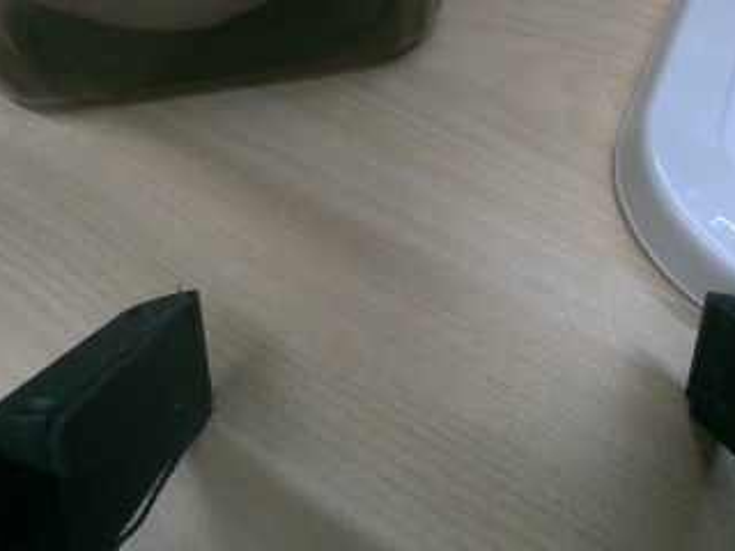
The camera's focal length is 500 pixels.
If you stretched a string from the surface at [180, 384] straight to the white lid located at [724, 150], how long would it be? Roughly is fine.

A straight line from the surface at [180, 384] to the white lid located at [724, 150] would be 0.12 m long.

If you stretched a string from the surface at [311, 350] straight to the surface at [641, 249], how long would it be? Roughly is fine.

A straight line from the surface at [311, 350] to the surface at [641, 249] would be 0.08 m long.

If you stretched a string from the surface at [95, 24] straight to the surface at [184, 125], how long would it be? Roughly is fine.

A straight line from the surface at [95, 24] to the surface at [184, 125] would be 0.03 m long.

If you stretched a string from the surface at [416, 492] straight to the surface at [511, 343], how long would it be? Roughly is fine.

A straight line from the surface at [416, 492] to the surface at [511, 343] would be 0.03 m long.

